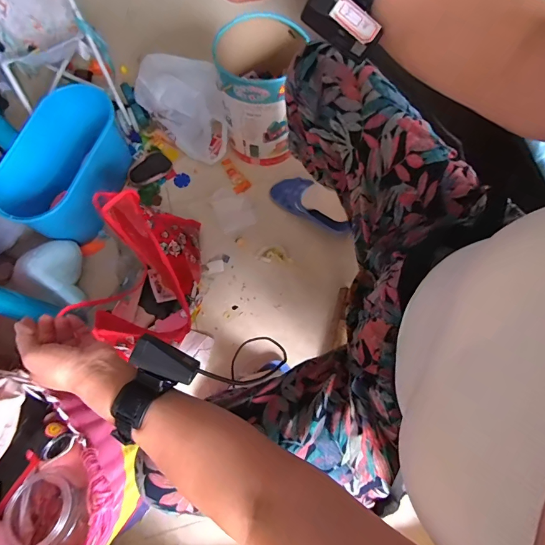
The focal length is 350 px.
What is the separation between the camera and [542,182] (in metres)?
0.530

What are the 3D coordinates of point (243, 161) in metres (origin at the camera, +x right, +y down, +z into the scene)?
(-0.086, -0.330, 1.058)

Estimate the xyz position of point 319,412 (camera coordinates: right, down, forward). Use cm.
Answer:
(5.5, 16.6, 41.1)

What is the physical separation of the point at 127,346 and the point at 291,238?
49.3 cm

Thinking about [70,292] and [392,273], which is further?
[70,292]

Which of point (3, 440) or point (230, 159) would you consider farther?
point (230, 159)

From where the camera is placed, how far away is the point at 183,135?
3.421 ft

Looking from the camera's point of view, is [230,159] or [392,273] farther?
[230,159]

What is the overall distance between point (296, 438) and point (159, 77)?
980 millimetres

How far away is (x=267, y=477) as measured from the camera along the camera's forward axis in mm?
303

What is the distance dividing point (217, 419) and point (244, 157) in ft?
2.835

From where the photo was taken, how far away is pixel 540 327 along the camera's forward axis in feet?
0.697

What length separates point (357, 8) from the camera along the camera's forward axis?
0.316 m

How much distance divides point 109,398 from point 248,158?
849 millimetres

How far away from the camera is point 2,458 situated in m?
0.465

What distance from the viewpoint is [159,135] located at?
3.496ft

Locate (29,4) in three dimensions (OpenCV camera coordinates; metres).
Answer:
(-0.666, -0.734, 0.974)

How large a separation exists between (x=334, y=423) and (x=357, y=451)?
1.59 inches

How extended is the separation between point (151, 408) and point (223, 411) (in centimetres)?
7.4

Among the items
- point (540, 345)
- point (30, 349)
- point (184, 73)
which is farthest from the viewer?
point (184, 73)

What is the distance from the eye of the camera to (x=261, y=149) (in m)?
0.988

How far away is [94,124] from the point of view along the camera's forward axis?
3.208ft

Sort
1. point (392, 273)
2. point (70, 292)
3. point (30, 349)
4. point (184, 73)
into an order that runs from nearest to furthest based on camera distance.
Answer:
point (30, 349), point (392, 273), point (70, 292), point (184, 73)
